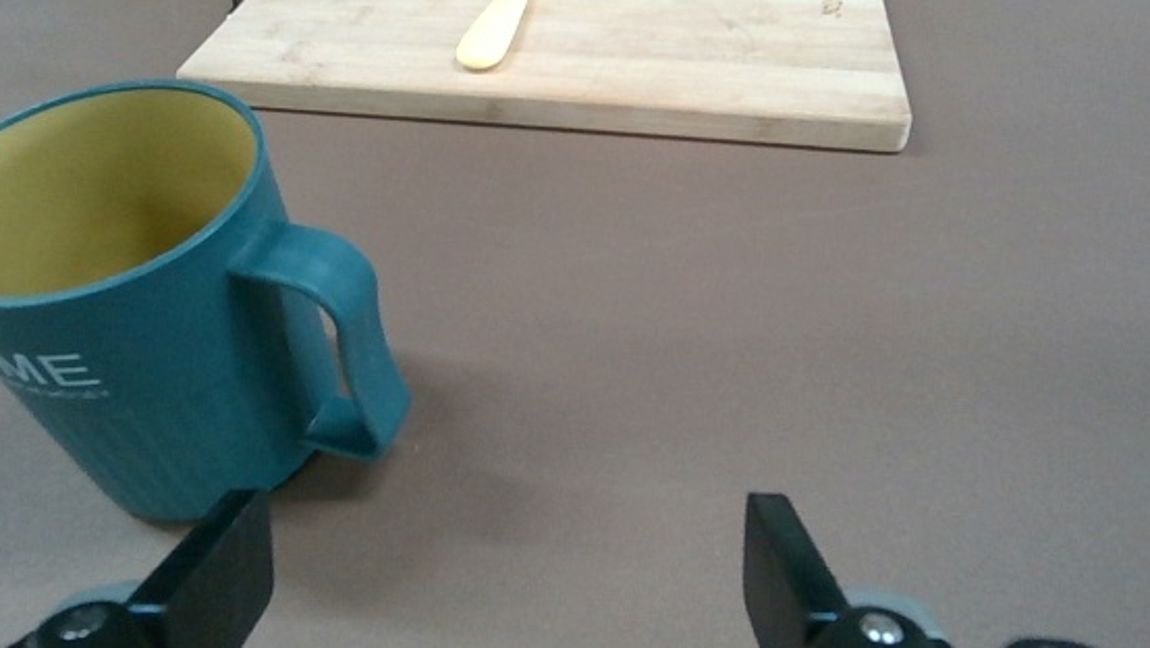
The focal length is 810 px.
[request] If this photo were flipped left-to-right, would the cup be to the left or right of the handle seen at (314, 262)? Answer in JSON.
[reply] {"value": "right"}
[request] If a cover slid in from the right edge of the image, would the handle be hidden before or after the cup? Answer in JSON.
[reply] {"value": "before"}
